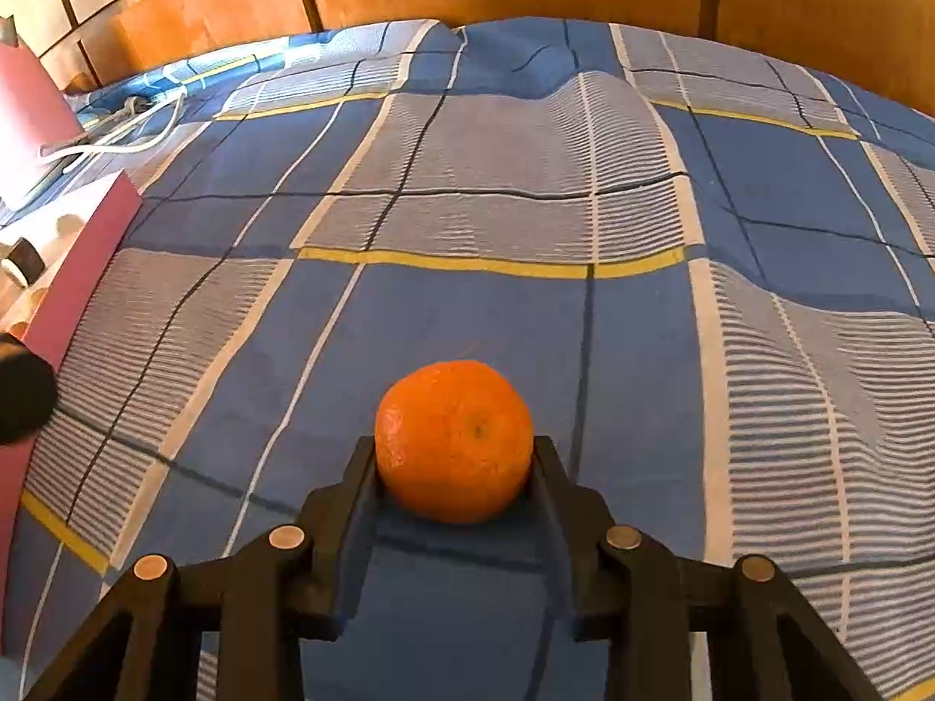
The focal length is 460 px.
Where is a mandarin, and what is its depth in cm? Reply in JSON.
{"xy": [456, 441], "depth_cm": 10.2}
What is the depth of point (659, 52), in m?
0.281
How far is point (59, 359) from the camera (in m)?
0.177
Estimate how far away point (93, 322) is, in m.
0.192
